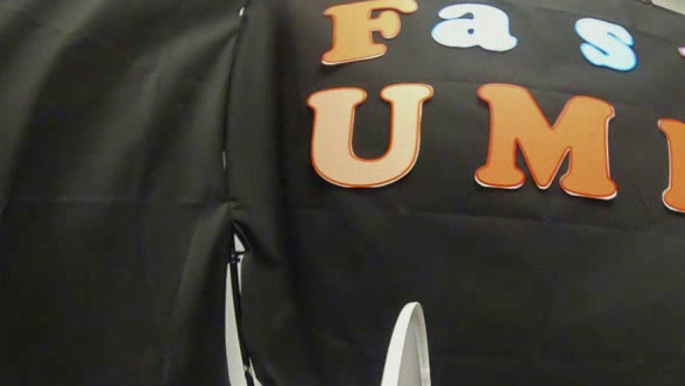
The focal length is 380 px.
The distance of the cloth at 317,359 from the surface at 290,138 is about 80.6 cm.
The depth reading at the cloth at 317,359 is 108.2 cm.
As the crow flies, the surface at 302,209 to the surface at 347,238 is 18.4 cm.
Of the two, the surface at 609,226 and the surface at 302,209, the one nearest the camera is the surface at 609,226.
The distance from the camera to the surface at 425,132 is 106.5 cm.
